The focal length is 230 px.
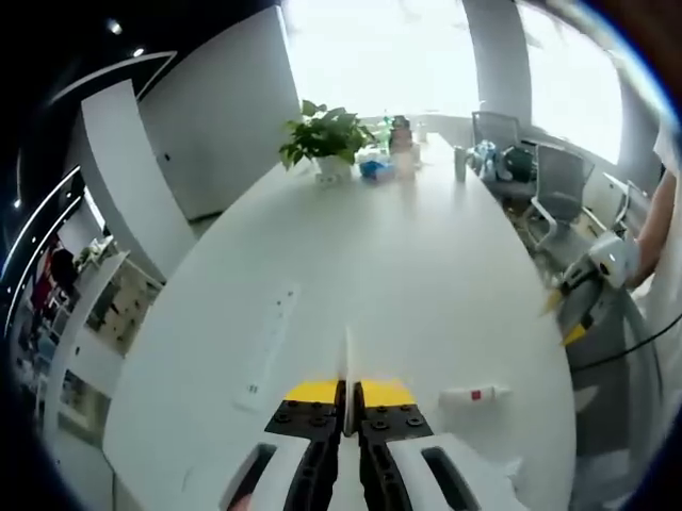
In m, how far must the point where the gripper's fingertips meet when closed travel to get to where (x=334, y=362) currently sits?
0.26

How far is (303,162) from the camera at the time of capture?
122.5cm

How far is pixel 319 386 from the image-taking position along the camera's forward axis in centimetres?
9.9

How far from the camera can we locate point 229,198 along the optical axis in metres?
2.38

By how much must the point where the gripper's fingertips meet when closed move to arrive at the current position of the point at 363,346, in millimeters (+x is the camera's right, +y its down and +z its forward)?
(24, 67, 256)

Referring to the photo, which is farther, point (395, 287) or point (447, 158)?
point (447, 158)

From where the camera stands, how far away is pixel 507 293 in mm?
389

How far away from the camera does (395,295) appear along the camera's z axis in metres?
0.44

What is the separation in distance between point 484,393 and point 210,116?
292.8 cm

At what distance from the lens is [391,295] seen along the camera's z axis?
0.44 m

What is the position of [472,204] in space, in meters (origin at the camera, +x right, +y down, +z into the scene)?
(0.388, -0.238, 0.622)

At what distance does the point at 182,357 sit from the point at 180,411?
0.14 metres

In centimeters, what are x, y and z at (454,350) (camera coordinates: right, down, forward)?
(17.4, 12.1, 34.1)

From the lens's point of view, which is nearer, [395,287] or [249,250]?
[395,287]

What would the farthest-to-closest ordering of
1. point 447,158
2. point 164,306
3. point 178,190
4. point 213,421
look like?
point 178,190 → point 447,158 → point 164,306 → point 213,421

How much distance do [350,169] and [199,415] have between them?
0.94 m

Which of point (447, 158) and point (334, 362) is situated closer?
point (334, 362)

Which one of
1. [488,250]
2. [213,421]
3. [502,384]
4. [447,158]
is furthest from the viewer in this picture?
[447,158]

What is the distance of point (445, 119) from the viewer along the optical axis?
5.090ft

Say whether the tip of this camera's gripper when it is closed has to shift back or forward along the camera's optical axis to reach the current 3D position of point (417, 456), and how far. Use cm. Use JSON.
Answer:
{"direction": "back", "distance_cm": 7.5}

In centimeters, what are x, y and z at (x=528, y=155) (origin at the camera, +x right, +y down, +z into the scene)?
(127.0, -88.7, 106.6)

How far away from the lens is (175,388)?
1.181 feet

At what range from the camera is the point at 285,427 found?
62 mm

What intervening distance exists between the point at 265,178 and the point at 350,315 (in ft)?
3.65

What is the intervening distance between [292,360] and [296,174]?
1.01 meters

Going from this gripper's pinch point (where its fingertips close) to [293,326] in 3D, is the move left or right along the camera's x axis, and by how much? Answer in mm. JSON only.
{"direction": "left", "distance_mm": 113}
